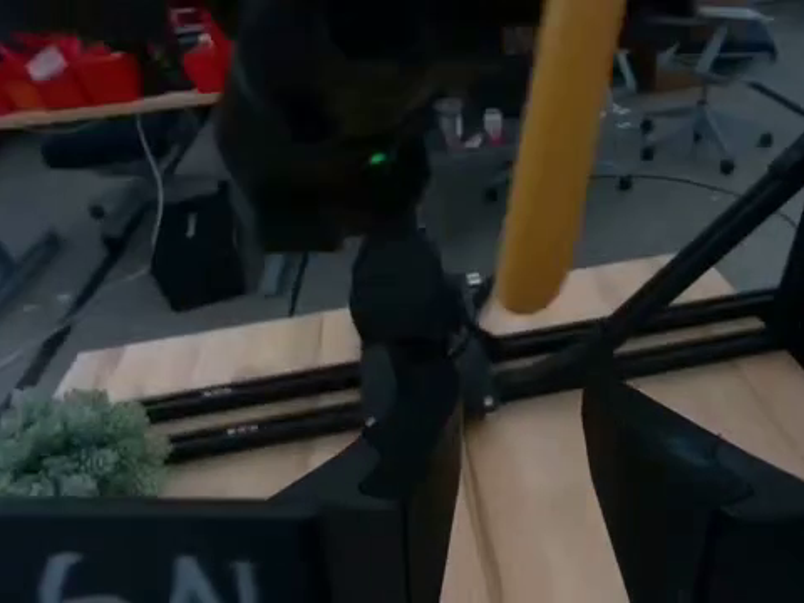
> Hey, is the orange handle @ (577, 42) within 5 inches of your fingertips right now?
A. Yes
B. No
A
